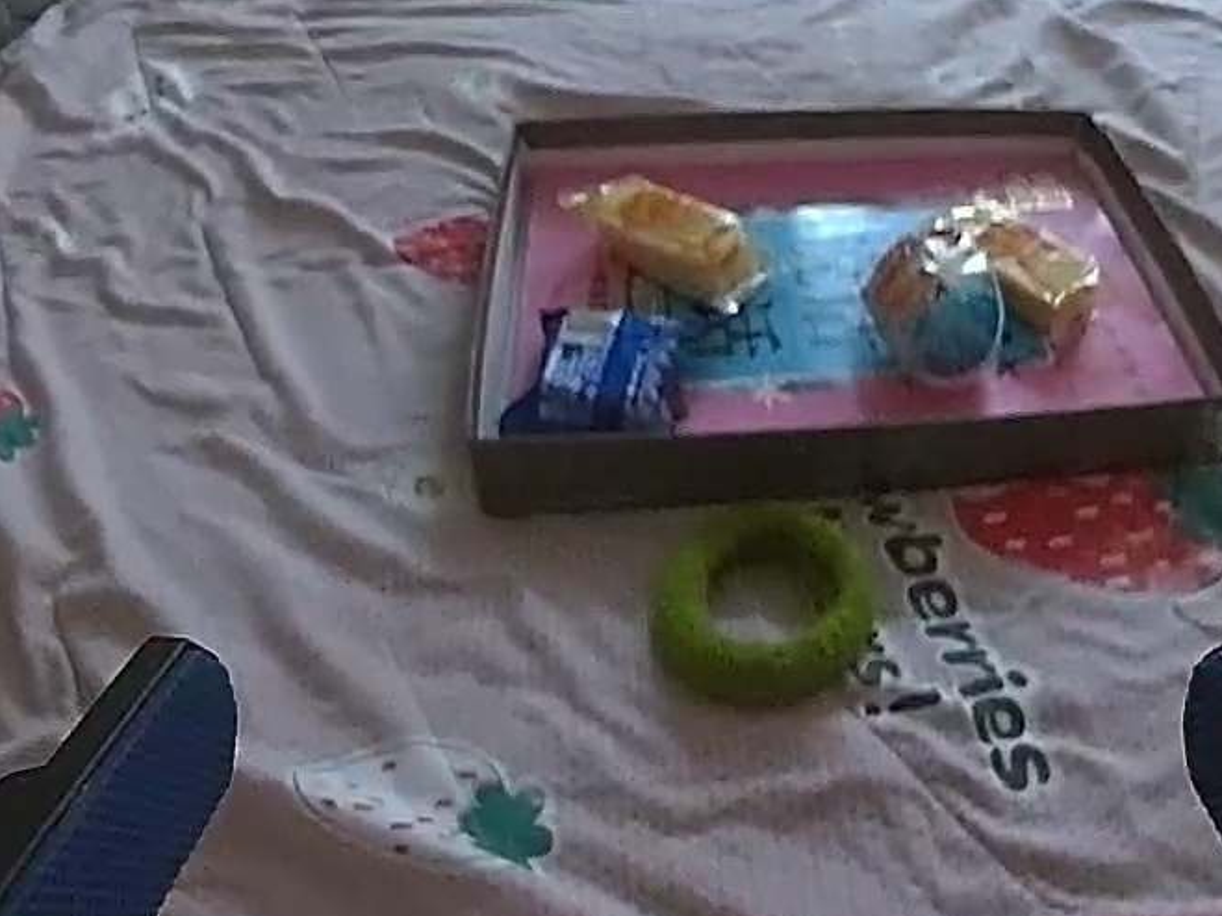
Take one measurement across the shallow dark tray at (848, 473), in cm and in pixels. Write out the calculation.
Actual size ≈ 31.4 cm
Opposite edges: (477, 316), (1195, 274)
Size in the image = √((1195 - 477)² + (316 - 274)²) = 719 px
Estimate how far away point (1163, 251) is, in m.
0.496
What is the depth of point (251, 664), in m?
0.338
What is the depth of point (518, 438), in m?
0.396
